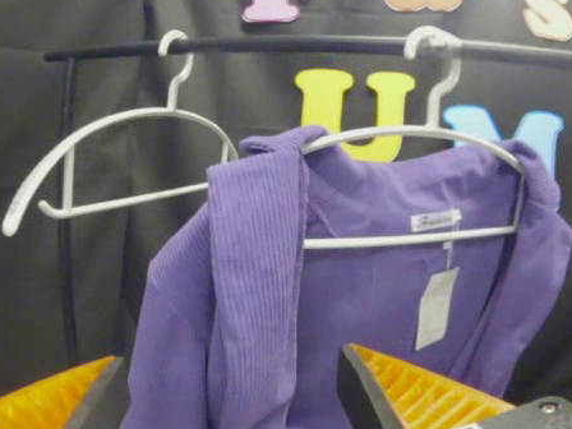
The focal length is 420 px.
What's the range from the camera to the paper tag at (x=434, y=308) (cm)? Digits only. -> 38.9
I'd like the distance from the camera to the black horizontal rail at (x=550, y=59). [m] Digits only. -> 0.268
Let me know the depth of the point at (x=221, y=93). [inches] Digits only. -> 46.9
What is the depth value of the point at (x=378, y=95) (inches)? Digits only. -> 44.0
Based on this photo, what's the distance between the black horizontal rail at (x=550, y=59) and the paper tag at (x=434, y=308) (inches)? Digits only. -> 11.2
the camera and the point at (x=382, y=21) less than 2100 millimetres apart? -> yes
